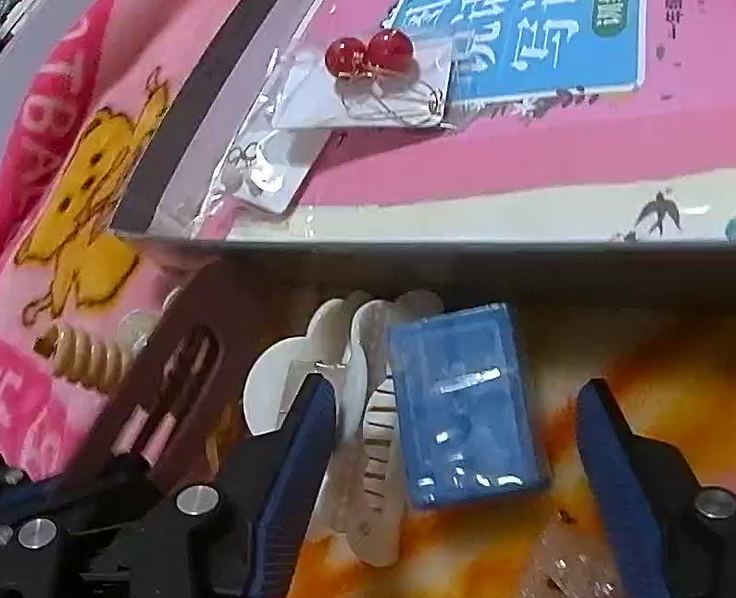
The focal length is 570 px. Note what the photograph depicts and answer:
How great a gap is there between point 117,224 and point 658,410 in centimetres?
22.0

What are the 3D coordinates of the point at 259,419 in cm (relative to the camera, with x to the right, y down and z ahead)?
(-2.8, 3.0, 14.0)

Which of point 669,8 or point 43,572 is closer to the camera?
point 43,572

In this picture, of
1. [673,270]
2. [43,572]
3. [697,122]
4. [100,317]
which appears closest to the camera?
[43,572]

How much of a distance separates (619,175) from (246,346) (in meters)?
0.125

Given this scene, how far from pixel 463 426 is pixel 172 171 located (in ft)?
0.653

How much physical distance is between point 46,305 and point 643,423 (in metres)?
0.359

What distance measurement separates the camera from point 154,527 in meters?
0.076

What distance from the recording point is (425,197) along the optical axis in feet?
0.606

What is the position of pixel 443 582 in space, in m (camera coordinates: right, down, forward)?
(0.017, 0.071, 0.129)

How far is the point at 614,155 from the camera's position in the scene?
149 mm

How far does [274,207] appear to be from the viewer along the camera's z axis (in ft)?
0.721

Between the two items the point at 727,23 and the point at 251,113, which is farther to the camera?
the point at 251,113

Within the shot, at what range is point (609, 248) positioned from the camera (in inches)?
3.92

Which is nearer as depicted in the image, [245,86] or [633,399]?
[633,399]

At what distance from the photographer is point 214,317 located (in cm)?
17.1

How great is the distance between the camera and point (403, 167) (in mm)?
196

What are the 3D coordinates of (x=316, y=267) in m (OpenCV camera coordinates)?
(-0.015, -0.009, 0.160)

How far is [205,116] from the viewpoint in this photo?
0.874 feet

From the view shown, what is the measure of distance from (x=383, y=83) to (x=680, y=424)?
15.3 centimetres

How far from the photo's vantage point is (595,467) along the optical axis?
0.323 feet

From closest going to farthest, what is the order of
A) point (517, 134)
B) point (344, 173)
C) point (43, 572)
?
point (43, 572) < point (517, 134) < point (344, 173)

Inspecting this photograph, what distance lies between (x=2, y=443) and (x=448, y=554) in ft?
1.041
